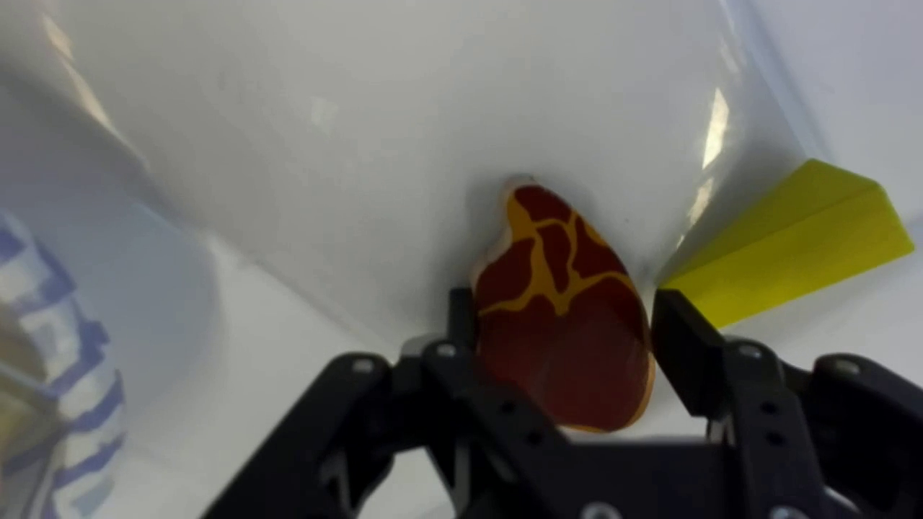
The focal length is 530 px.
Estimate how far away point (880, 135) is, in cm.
16.4
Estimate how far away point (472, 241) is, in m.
0.160
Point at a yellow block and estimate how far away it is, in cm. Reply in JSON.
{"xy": [818, 233], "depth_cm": 15.0}
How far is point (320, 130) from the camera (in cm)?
13.8
